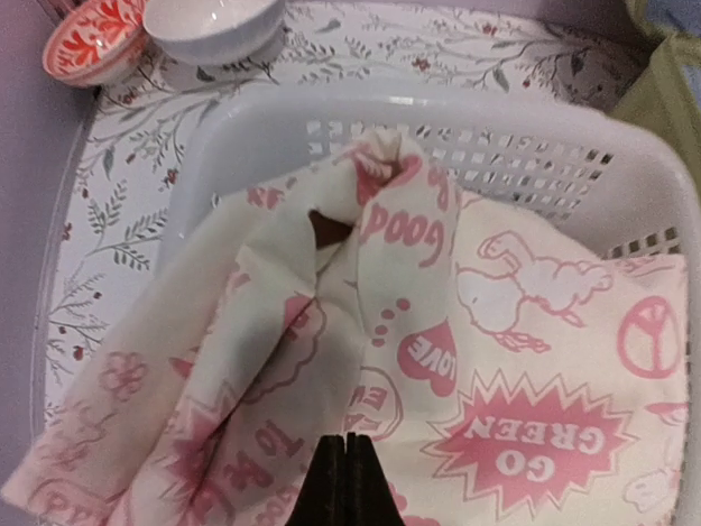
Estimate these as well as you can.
Input: What depth does the camera see pixel 669,275 at?
a: 11.4cm
b: 18.6cm
c: 7.0cm
d: 4.3cm
Output: a
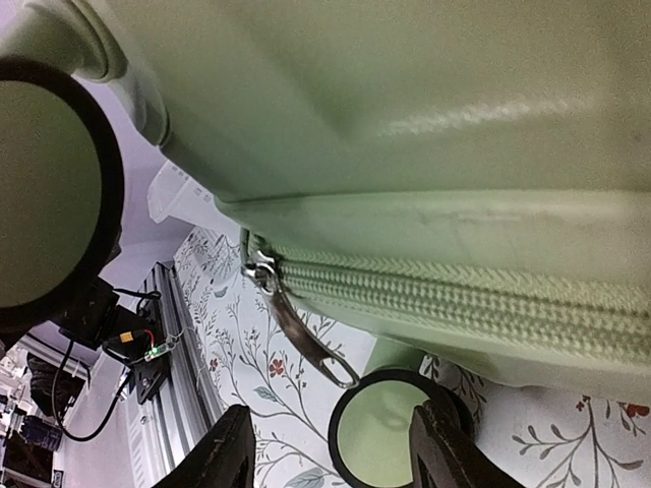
Input: What depth does the camera see pixel 295,430 at?
a: 30.0cm
b: 43.5cm
c: 14.3cm
d: 20.7cm
Output: d
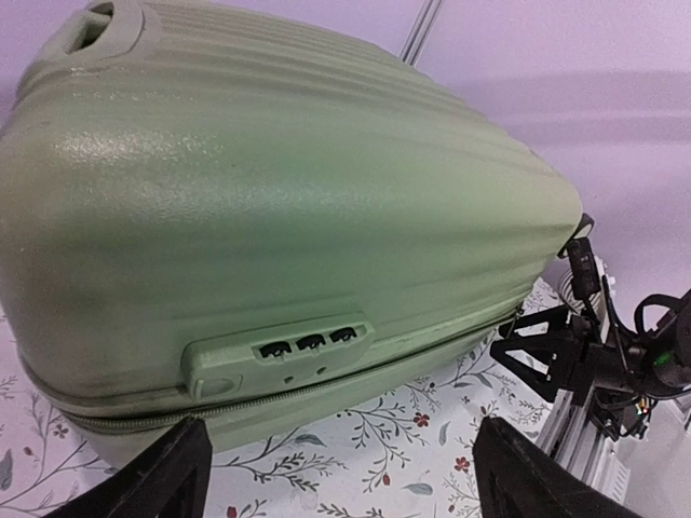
Input: What depth does the camera see pixel 644,176 at?
a: 160.2cm
b: 91.6cm
c: 52.4cm
Output: c
